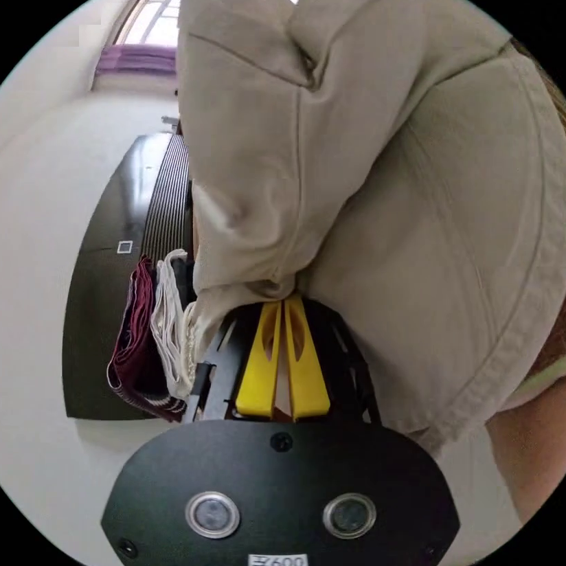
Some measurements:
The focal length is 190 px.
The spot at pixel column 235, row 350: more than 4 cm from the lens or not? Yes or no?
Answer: Yes.
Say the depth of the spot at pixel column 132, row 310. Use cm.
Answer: About 38.4 cm from the camera.
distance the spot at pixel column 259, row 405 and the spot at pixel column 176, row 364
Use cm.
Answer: Best guess: 37.0 cm.
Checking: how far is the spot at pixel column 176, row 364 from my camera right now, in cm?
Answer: That's 33.9 cm.
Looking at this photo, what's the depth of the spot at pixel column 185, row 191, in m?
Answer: Approximately 1.390 m.
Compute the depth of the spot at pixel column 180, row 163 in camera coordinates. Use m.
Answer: Approximately 1.546 m.
